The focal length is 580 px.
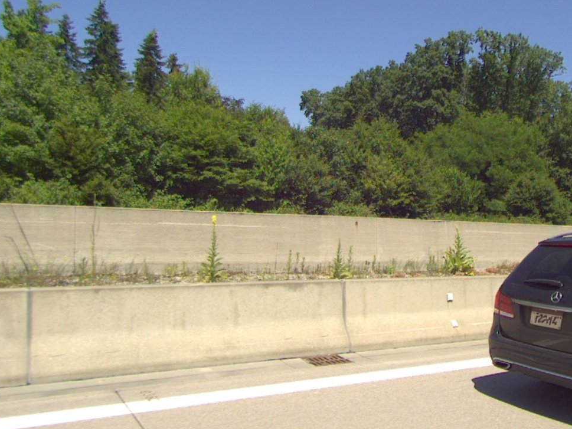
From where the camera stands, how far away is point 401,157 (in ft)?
127

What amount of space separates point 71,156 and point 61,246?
2113cm

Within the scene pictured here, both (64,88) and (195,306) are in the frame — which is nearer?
(195,306)

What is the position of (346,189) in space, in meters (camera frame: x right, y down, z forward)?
(3.95, -1.57, 37.09)

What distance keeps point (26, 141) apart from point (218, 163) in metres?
9.31

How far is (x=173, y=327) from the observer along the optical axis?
20.4ft

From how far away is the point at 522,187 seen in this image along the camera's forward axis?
44816 mm

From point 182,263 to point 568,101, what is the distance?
5324 centimetres

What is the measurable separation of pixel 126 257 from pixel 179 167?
23.7 m

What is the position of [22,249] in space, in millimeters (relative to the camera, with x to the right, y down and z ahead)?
(-3347, 437, 7672)

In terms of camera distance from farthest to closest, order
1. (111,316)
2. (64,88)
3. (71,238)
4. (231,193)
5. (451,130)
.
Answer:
(451,130)
(231,193)
(64,88)
(71,238)
(111,316)

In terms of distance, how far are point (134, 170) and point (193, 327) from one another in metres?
25.5

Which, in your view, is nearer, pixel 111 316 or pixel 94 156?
pixel 111 316

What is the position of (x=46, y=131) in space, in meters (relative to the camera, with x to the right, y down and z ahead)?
(-11.12, -3.69, 28.14)

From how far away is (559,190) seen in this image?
4563 cm

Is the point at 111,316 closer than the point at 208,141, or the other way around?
the point at 111,316

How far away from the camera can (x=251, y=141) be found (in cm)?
3669

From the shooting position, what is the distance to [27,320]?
18.6ft

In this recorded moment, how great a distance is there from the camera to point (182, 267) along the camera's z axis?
853cm

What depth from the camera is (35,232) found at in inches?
308

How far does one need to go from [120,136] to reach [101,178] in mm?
4866

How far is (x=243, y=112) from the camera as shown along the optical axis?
36479mm

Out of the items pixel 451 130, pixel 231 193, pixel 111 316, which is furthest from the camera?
pixel 451 130
